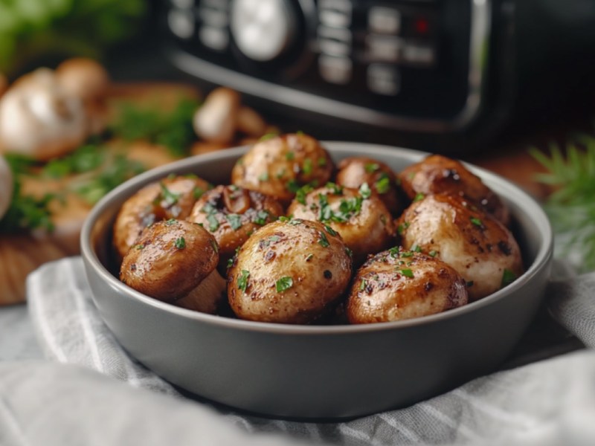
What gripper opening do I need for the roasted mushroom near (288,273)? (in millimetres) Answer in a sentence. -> The true width of the roasted mushroom near (288,273) is 46 mm.
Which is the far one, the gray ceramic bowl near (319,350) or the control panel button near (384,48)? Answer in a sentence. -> Between the gray ceramic bowl near (319,350) and the control panel button near (384,48), the greater distance from the camera belongs to the control panel button.
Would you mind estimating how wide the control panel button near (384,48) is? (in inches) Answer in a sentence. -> The estimated width of the control panel button near (384,48) is 0.7 in.
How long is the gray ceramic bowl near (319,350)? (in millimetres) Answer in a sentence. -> Lengthwise, the gray ceramic bowl near (319,350) comes in at around 153 mm.
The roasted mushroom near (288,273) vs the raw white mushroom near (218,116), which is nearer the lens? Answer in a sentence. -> Of the roasted mushroom near (288,273) and the raw white mushroom near (218,116), the lower depth value goes to the roasted mushroom.
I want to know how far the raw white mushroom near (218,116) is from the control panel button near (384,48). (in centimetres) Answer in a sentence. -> distance from the raw white mushroom near (218,116) to the control panel button near (384,48) is roughly 12.3 cm
